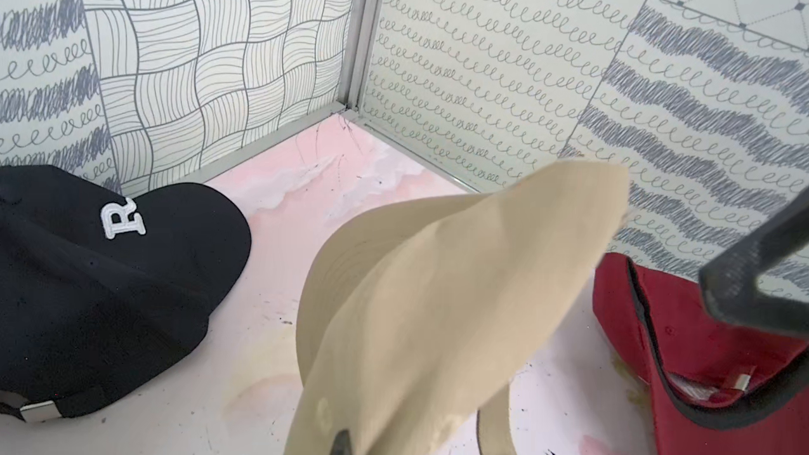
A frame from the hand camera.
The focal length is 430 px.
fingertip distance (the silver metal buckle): 11.5 in
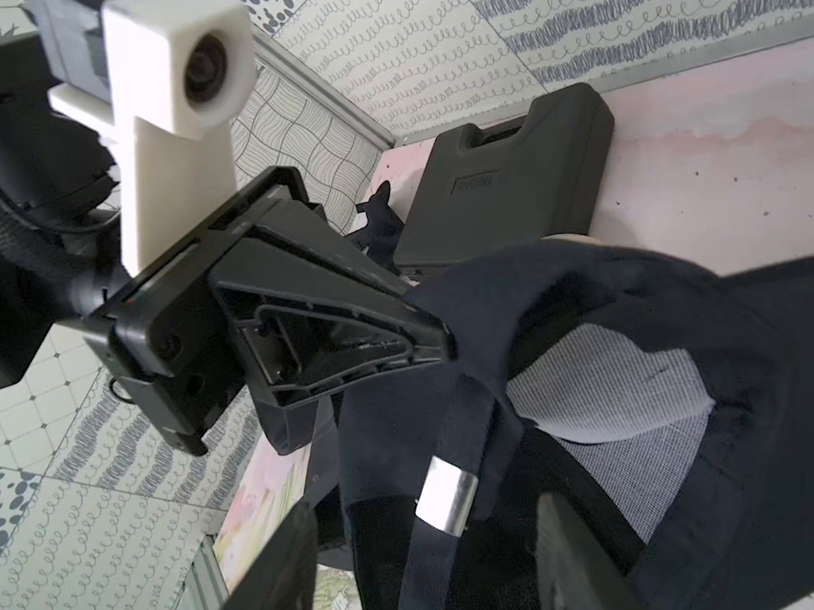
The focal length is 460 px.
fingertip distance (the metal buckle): 2.4 in
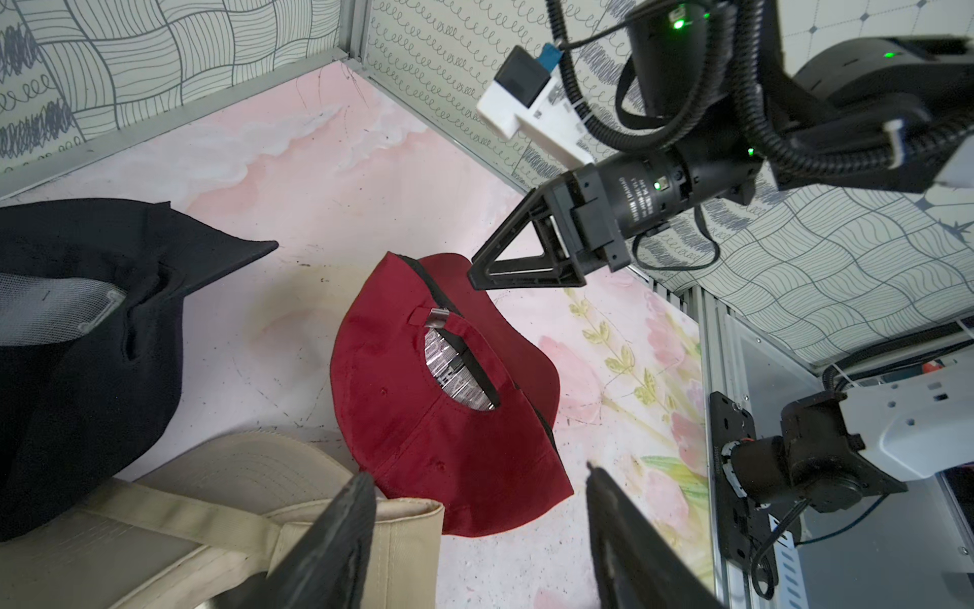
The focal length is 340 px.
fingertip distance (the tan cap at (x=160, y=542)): 8.2 in
